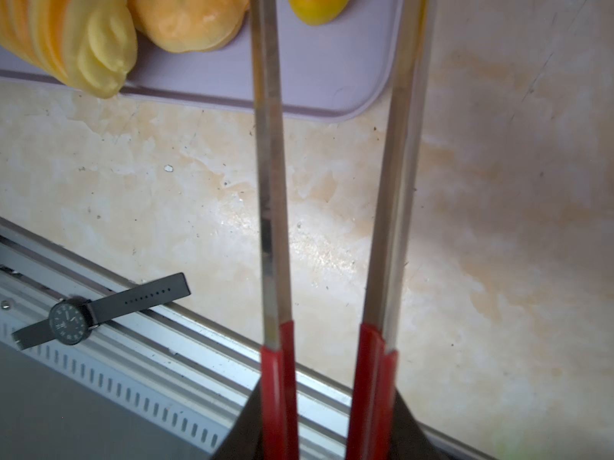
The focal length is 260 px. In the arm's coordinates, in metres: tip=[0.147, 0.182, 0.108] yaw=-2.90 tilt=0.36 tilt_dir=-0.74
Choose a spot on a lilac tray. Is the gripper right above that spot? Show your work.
Lilac tray: pixel (337, 56)
Going straight down, the gripper lands at: (348, 273)
Error right in the image ≈ -0.008 m
Error up in the image ≈ 0.135 m
Image right, in the arm's axes = (cos(yaw), sin(yaw)) = (cos(-2.90), sin(-2.90)) = (-0.971, -0.239)
Image up, in the arm's axes = (-sin(yaw), cos(yaw)) = (0.239, -0.971)
Move = error right · image right + error up · image up = -0.008 · (-0.971, -0.239) + 0.135 · (0.239, -0.971) = (0.040, -0.129) m
Target = tip + move = (0.147, 0.182) + (0.040, -0.129) = (0.187, 0.053) m
Length of the move = √(0.040² + (-0.129)²) = 0.135 m
Lined up (within 0.02 m)? 0.135 ≥ 0.02, so no
